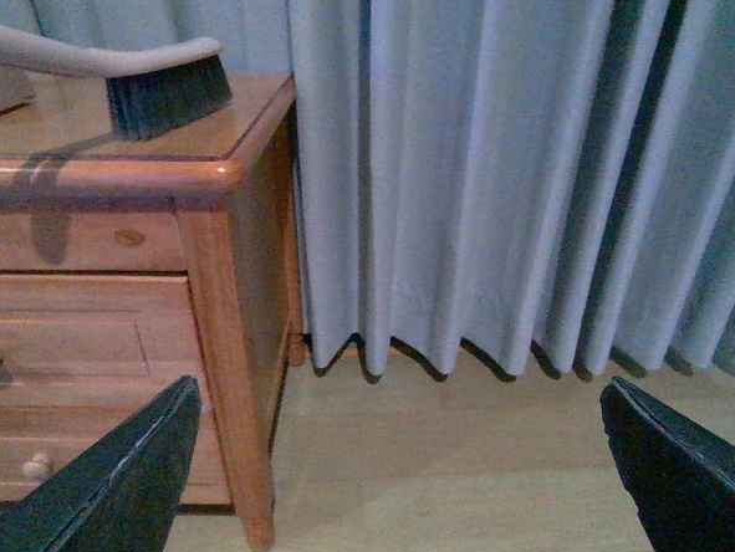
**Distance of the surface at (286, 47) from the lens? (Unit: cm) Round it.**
Close to 65 cm.

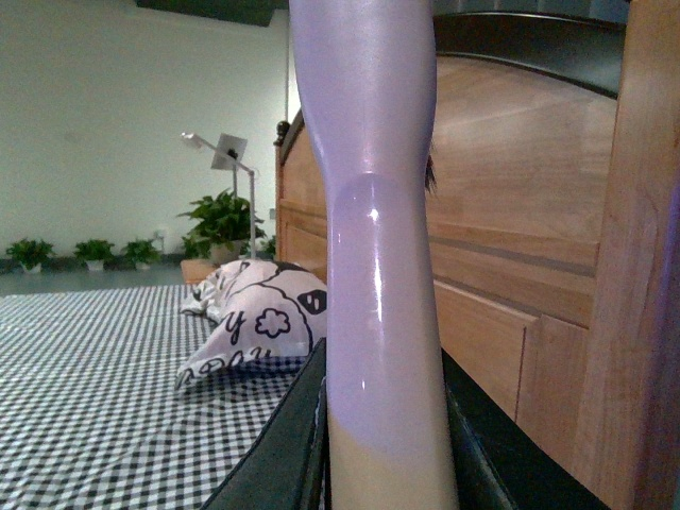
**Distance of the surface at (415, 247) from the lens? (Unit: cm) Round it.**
Close to 9 cm.

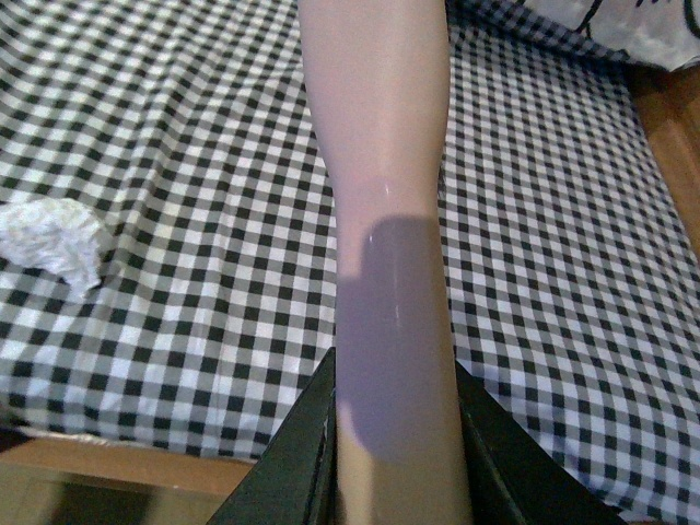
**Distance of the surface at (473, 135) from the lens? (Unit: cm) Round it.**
Close to 47 cm.

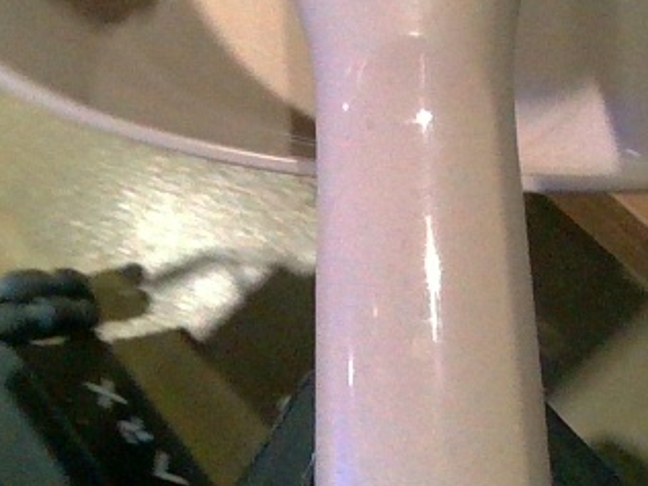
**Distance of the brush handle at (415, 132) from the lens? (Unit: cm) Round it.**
Close to 9 cm.

